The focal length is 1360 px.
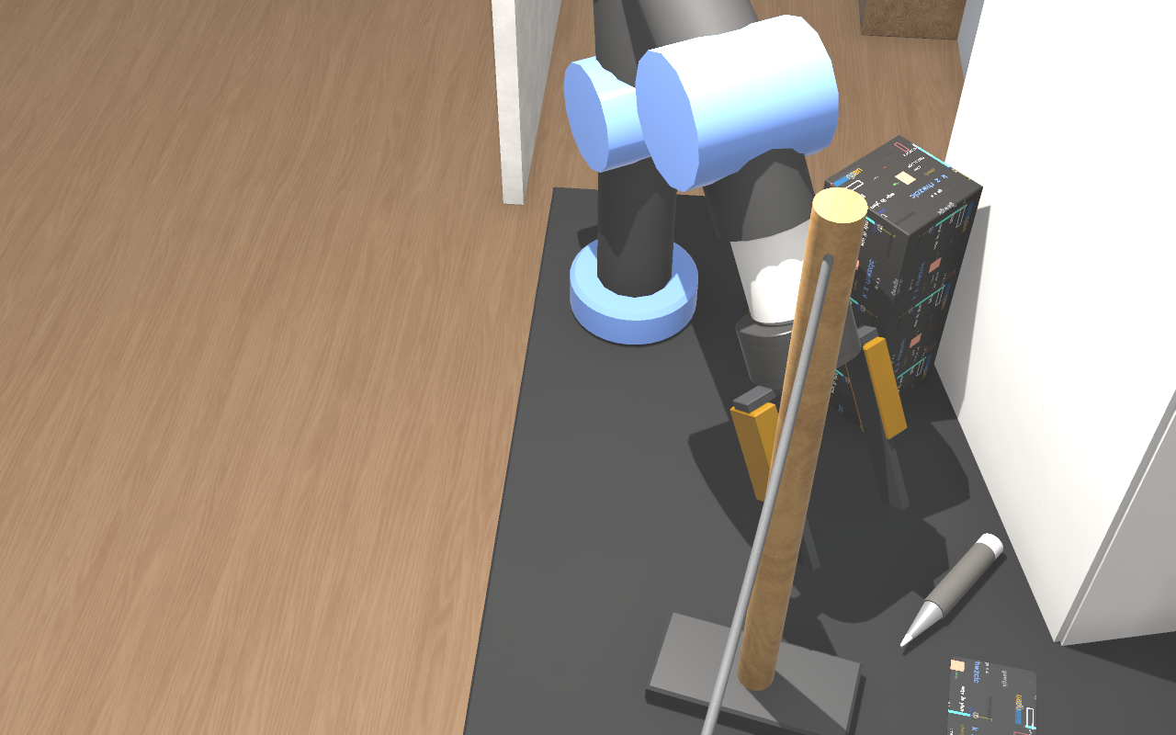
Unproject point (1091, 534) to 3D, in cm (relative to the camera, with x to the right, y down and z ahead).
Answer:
(30.4, 10.1, 82.1)

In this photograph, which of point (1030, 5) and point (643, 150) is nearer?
point (1030, 5)

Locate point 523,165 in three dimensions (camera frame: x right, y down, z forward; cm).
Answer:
(-10.0, -31.3, 210.7)

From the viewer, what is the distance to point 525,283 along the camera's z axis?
203.1cm

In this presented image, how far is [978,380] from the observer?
3.197 feet

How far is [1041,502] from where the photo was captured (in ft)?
2.91

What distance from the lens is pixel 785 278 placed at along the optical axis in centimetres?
76.1

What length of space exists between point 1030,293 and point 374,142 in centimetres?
156.1

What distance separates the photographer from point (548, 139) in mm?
2265

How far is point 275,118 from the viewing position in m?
2.30

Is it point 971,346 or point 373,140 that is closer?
point 971,346

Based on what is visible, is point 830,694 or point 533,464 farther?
point 533,464

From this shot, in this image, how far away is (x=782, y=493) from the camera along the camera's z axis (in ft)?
2.31

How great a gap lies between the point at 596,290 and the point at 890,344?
0.24m

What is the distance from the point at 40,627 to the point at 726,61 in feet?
4.14

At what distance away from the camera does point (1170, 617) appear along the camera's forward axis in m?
0.88

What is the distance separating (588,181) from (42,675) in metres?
1.10
